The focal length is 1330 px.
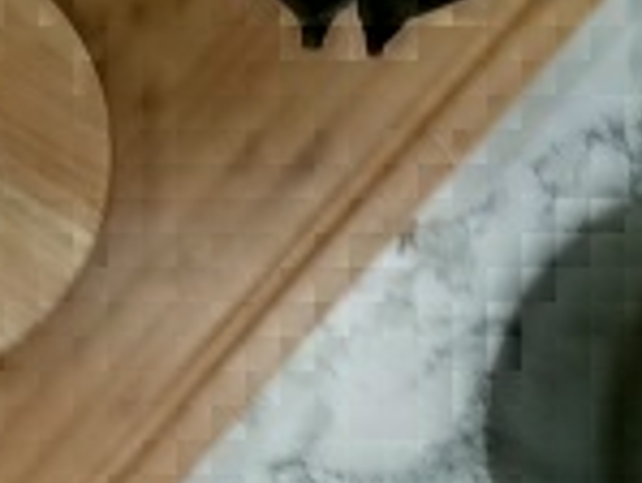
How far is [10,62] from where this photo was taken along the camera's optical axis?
1.278ft

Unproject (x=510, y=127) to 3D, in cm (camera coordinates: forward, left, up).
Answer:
(44.5, -6.0, 3.7)

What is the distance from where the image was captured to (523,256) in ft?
1.462

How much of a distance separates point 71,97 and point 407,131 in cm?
10.6

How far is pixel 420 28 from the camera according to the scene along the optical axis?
42.6 cm

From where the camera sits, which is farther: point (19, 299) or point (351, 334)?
point (351, 334)

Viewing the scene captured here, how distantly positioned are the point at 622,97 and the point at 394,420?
0.417 ft

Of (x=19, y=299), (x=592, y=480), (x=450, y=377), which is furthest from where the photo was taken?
(x=450, y=377)

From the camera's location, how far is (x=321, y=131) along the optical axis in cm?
42.1

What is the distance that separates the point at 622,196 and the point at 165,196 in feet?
0.485

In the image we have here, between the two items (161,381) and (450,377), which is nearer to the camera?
(161,381)

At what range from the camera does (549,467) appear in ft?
1.216

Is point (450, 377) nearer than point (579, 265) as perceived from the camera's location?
No

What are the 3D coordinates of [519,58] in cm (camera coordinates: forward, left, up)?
(43.0, -6.1, 5.7)

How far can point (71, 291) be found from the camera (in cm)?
41.2

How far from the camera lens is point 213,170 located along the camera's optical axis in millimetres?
417

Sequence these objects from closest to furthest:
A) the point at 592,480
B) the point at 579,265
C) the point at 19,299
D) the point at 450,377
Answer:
the point at 592,480 < the point at 19,299 < the point at 579,265 < the point at 450,377

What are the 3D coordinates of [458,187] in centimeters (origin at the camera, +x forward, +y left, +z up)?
(44.4, -4.4, 1.7)

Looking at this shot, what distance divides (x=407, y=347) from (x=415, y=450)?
0.110 feet

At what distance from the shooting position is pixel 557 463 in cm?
36.3

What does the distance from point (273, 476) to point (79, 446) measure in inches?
2.59

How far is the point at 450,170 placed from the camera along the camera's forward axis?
1.398 ft

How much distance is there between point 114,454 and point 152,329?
4.1cm
